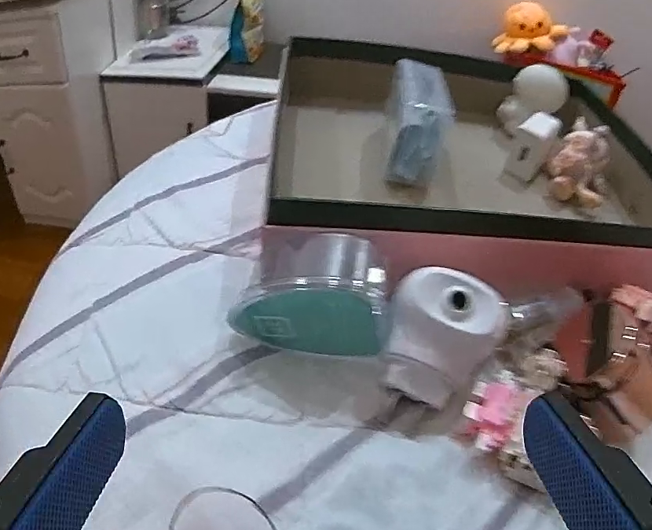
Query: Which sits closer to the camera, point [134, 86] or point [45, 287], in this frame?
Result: Point [45, 287]
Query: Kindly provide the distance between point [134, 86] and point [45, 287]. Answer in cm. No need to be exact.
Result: 103 cm
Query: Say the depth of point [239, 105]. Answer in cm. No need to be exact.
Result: 113 cm
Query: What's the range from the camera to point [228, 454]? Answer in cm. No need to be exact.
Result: 17 cm
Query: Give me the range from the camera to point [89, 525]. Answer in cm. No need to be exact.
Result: 14 cm
